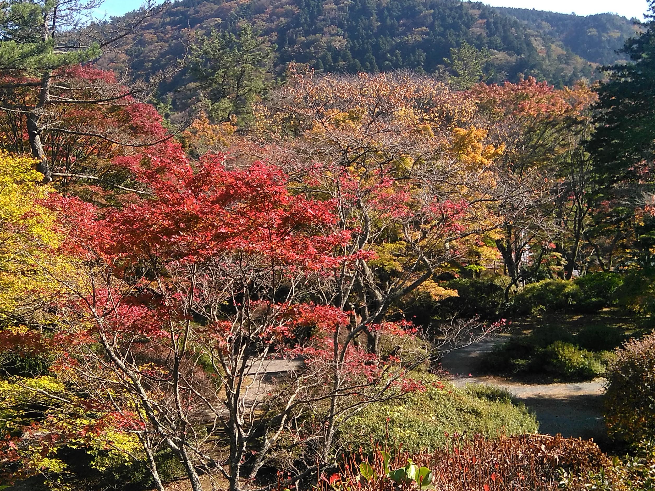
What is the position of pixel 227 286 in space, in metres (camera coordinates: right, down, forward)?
(-1.01, 0.40, 5.85)

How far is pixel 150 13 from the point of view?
1394 cm

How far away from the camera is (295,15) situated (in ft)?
209

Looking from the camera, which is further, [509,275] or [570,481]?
[509,275]

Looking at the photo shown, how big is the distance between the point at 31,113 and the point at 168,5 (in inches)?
192

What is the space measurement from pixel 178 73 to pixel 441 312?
33595mm

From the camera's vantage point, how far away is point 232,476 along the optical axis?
522 centimetres

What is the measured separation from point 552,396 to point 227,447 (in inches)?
278

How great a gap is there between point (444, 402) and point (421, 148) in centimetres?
597

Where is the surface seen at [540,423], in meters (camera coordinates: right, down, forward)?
(3.80, 3.19, 10.91)

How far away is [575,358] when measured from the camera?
46.7 ft

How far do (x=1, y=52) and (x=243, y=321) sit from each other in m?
11.3

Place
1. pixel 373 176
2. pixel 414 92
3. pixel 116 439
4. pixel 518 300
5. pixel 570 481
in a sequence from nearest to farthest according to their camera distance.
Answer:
pixel 570 481 < pixel 116 439 < pixel 373 176 < pixel 518 300 < pixel 414 92

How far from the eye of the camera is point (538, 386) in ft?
45.5

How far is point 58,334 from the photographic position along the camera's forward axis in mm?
7278

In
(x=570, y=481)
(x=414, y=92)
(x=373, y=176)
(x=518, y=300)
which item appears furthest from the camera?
(x=414, y=92)

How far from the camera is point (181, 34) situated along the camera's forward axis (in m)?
57.4

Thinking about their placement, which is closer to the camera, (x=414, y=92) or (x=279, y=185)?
(x=279, y=185)

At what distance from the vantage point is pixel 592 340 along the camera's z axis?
1550 cm

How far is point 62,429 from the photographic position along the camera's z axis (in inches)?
296

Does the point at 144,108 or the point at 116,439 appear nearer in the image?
the point at 116,439

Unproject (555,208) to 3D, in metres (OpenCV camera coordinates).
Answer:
(7.66, -1.27, 20.46)

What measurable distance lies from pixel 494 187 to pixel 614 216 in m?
6.95
